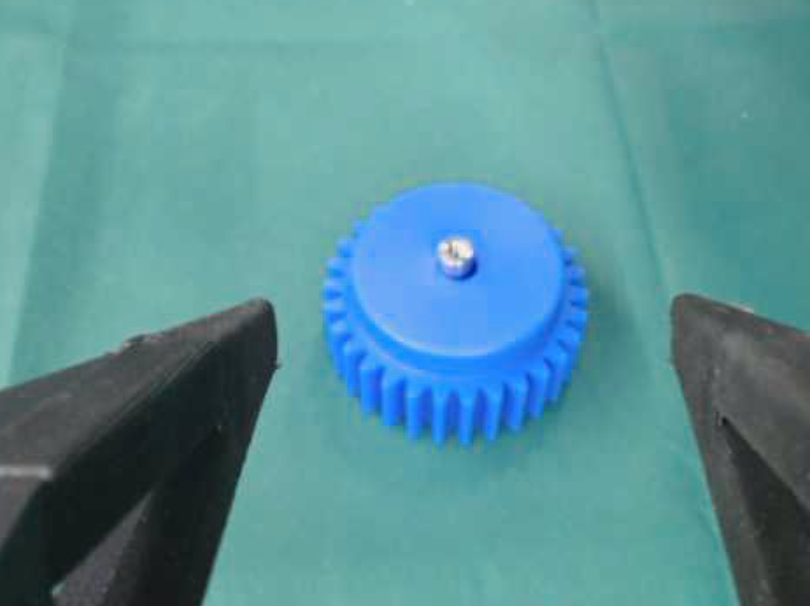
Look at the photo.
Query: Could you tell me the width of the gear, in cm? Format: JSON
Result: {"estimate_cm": 9.1}
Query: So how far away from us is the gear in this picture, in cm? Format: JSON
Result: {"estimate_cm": 37.8}
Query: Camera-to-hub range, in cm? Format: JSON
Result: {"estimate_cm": 38.6}
